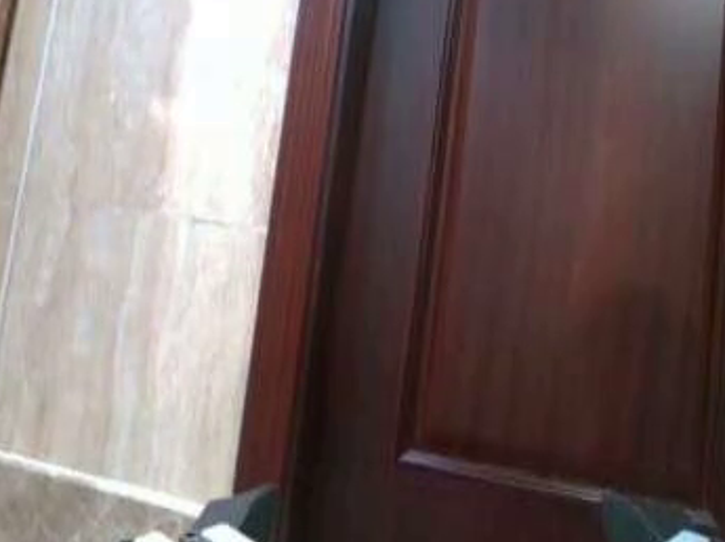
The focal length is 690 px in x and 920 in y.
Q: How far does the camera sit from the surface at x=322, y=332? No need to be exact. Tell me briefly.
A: 94 cm.
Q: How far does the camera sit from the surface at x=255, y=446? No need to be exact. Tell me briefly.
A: 89 cm.
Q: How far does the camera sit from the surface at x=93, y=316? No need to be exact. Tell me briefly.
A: 98 cm.
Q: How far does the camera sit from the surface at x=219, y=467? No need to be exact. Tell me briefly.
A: 92 cm.
